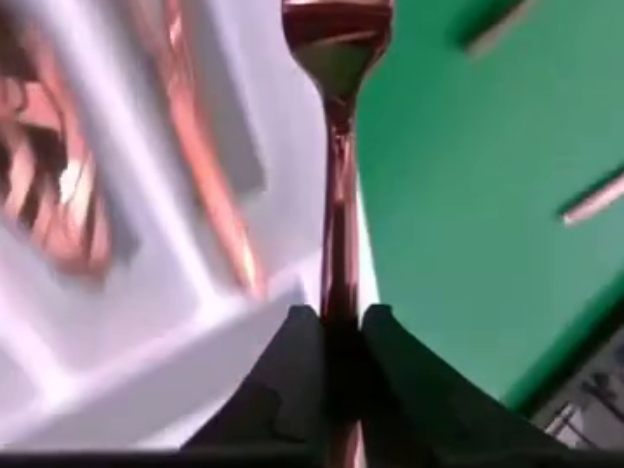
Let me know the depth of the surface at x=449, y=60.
Roughly 0.249 m.
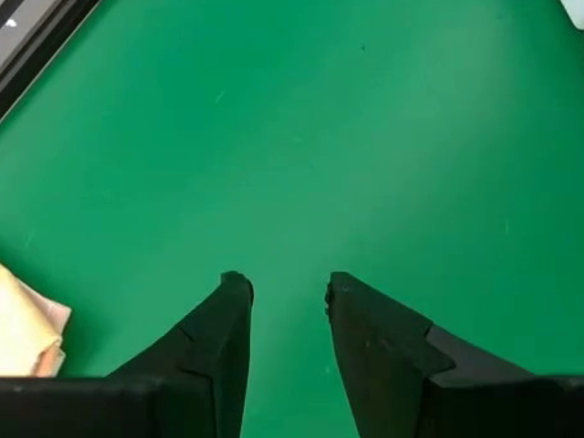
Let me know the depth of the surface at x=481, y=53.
Roughly 0.344 m.
